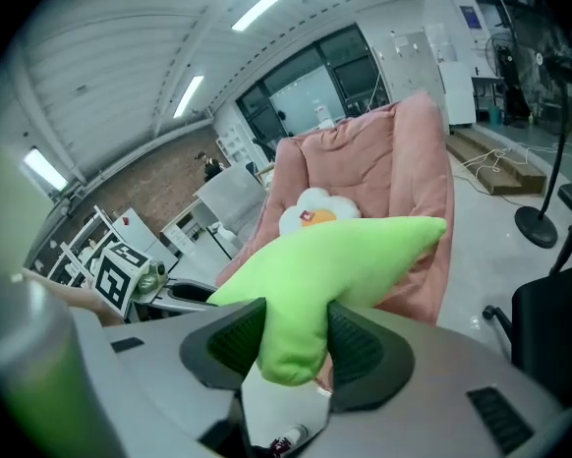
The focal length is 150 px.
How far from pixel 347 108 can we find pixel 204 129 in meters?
4.109

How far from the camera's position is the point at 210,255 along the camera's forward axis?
7.596ft

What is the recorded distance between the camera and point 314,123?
307.7 centimetres

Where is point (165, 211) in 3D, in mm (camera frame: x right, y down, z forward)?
(-3020, -429, 3192)

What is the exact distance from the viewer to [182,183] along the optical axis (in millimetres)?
3499

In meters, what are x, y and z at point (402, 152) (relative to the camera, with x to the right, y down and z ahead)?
(0.296, -0.198, 0.292)

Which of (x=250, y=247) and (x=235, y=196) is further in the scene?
(x=235, y=196)

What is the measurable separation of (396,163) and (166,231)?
12.559 ft

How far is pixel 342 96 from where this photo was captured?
2.361m

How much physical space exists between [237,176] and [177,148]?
3826 mm

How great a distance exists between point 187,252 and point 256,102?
4170 millimetres

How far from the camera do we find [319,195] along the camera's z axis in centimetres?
52.3

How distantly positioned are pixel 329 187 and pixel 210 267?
6.602 ft

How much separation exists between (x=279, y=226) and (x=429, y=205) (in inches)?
18.48

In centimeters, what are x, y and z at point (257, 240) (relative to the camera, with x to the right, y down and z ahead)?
(-11.6, 4.5, 58.6)

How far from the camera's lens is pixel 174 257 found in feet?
9.377

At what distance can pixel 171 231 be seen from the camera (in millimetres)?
2877

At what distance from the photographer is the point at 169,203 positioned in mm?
3263

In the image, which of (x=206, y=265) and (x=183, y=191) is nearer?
(x=206, y=265)

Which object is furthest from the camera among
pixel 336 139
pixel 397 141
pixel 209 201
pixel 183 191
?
pixel 183 191

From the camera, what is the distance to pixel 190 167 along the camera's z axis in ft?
11.935

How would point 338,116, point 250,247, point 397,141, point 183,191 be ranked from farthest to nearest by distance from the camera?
point 183,191 > point 338,116 > point 250,247 > point 397,141
